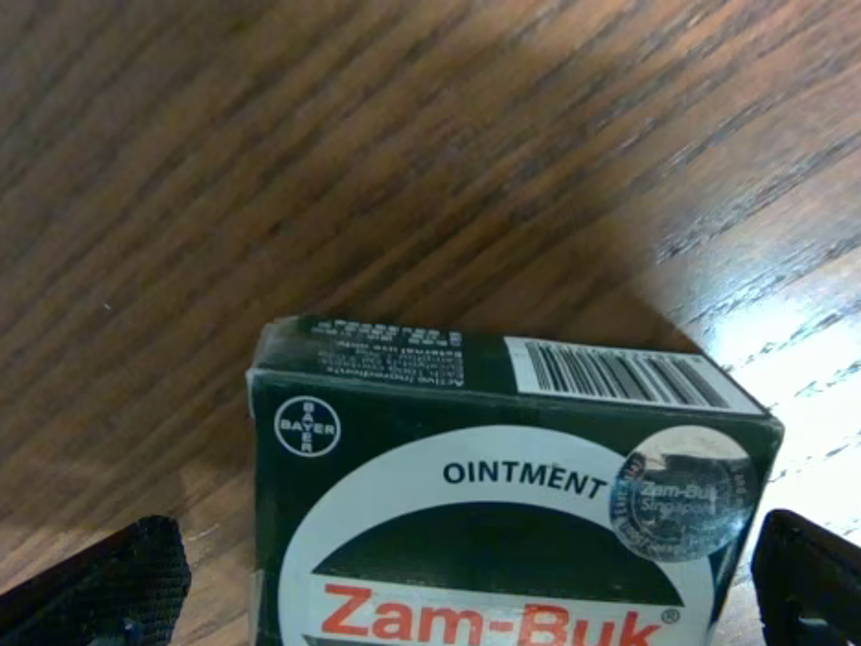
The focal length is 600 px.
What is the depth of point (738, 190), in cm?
8.5
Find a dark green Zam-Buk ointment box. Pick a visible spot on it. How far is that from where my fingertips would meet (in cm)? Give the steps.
Where the fingertips would meet: at (450, 545), depth ~ 9.5 cm
Dark green Zam-Buk ointment box: at (510, 481), depth ~ 7.0 cm
Forward = object depth - fingertip depth = 7.0 - 9.5 = -2.5 cm
Right of the fingertips ~ 0.7 cm
Down from the fingertips ~ -1.6 cm
Straight-line distance = sqrt(forward**2 + right**2 + down**2) = sqrt((-2.5)**2 + 0.7**2 + (-1.6)**2) = 3.0 cm
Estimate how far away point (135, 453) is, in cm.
10.1
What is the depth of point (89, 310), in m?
0.092
